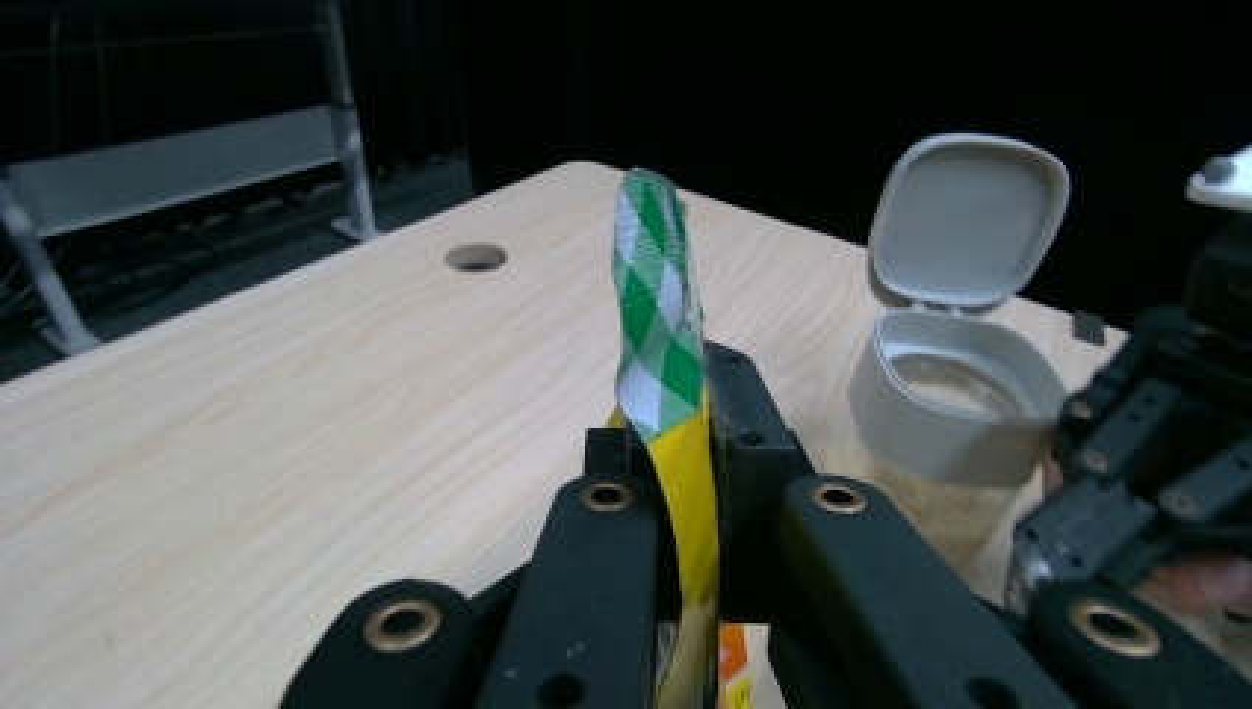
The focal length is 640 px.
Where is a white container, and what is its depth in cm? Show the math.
Position in the image: (955, 208)
Edge pixels: (944, 478), (991, 136)
Span in pixels = sqrt((991 - 944)**2 + (478 - 136)**2) = 345 px
Real span ~ 14.2 cm
Distance from the camera = focal length * real span / span in pixels = 640 * 14.2 / 345 = 26.3 cm
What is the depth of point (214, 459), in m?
0.325
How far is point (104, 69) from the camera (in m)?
1.425
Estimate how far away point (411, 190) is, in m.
2.203
